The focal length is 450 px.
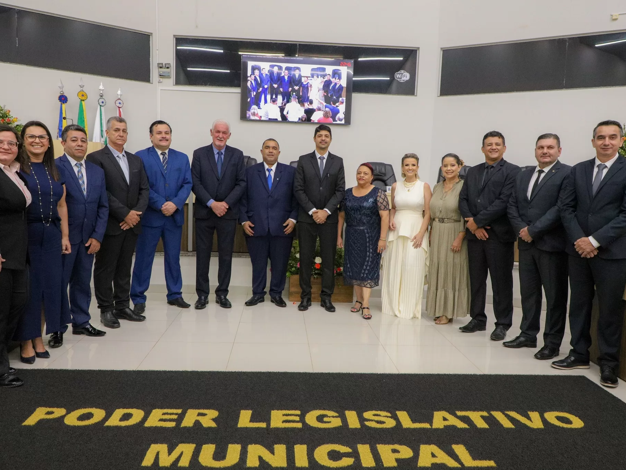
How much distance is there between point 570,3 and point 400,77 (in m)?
2.35

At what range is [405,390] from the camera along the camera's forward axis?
2620mm

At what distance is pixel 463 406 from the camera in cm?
244

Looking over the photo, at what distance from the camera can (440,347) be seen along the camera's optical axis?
11.6ft

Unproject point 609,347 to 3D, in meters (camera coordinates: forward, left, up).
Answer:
(2.93, -1.90, -0.72)

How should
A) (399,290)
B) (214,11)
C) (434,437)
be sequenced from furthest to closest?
(214,11) > (399,290) > (434,437)

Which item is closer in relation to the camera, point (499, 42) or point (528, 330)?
point (528, 330)

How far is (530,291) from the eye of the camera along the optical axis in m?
3.52

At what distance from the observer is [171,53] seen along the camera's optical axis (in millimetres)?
6450

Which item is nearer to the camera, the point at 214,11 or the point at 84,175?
the point at 84,175

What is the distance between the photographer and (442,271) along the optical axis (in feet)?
13.7

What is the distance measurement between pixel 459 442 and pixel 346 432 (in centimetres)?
51

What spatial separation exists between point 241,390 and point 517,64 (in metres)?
6.09

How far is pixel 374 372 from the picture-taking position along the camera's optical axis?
294 centimetres

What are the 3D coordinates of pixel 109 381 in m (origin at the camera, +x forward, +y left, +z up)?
(2.59, 1.19, -0.86)

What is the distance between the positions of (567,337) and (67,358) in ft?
12.9

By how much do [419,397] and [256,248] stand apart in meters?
2.49

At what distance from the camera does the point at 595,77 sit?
614 centimetres

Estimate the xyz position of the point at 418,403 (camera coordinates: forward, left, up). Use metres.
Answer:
(2.46, -0.57, -0.91)

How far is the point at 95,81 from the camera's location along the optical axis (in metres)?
6.30

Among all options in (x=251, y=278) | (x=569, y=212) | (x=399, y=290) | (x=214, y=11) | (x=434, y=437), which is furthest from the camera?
(x=214, y=11)

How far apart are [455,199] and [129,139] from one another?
188 inches

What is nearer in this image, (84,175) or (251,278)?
(84,175)
